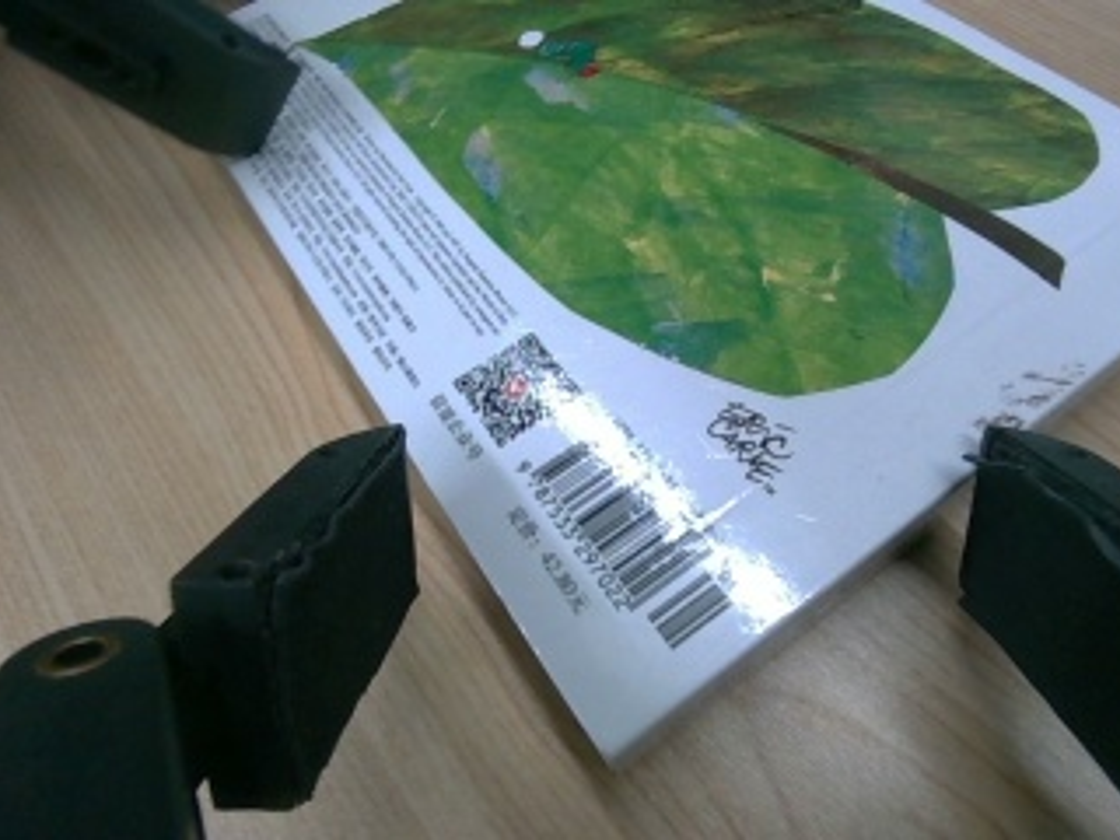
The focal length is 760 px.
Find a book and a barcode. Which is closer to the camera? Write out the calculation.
Book: pixel (712, 246), depth ~ 11.1 cm
Barcode: pixel (645, 551), depth ~ 9.0 cm
Comparison: 9.0 < 11.1
Answer: barcode
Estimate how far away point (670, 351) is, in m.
0.10
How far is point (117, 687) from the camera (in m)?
0.05
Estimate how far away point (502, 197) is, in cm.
12.8
